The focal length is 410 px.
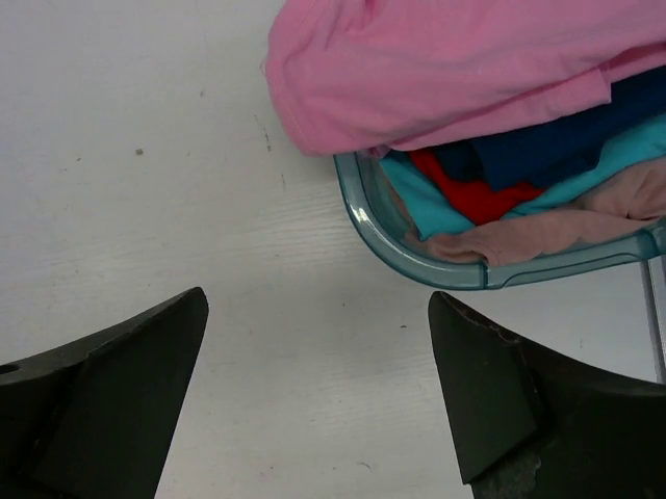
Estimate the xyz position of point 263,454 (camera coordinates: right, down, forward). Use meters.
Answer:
(-0.060, 0.171, 0.348)

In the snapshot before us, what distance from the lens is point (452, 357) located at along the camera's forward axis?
0.413 ft

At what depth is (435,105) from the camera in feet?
0.716

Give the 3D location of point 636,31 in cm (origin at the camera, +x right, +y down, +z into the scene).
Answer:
(13.8, -10.2, 18.4)

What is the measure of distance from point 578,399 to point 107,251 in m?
0.373

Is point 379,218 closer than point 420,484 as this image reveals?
Yes

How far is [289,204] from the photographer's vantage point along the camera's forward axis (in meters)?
0.338

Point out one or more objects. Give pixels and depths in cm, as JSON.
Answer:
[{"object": "teal tub", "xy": [468, 274], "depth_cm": 24.7}]

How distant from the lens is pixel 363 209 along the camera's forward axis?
254 millimetres

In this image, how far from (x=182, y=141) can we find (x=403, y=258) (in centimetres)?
21.6

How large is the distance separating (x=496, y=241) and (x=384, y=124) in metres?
0.097

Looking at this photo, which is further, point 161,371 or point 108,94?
point 108,94

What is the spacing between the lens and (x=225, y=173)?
1.119ft

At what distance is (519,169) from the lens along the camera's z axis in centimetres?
23.0

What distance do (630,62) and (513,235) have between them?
0.102 meters

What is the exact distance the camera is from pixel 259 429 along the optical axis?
348 mm

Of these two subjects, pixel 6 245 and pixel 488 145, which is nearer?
pixel 488 145

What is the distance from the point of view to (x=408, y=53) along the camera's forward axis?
9.06 inches
